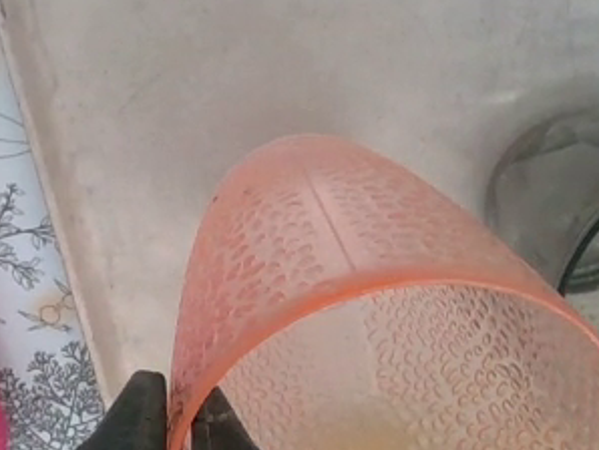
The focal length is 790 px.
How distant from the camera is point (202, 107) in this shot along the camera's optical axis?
0.23m

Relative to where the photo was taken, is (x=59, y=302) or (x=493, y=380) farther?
(x=59, y=302)

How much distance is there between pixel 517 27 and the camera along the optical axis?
23.5 cm

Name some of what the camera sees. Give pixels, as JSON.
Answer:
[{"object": "salmon-pink dimpled glass", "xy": [401, 334]}]

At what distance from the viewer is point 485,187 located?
0.25 metres

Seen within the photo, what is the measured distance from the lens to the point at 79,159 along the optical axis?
0.23 m

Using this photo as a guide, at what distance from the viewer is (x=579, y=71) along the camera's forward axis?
0.24 m

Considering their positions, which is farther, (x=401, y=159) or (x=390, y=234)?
(x=401, y=159)

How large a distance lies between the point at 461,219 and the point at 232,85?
10.4 centimetres

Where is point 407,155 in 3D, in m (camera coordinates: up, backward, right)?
(0.020, -0.243, 0.031)

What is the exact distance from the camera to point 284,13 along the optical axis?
0.23 meters

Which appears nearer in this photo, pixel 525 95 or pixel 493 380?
pixel 493 380

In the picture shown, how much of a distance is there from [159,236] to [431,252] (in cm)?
13.3

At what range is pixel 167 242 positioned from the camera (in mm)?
243

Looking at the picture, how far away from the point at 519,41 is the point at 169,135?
10.1 centimetres

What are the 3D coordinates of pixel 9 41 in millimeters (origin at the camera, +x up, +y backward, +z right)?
(52, -216, -81)

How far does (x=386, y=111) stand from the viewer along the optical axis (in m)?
0.24
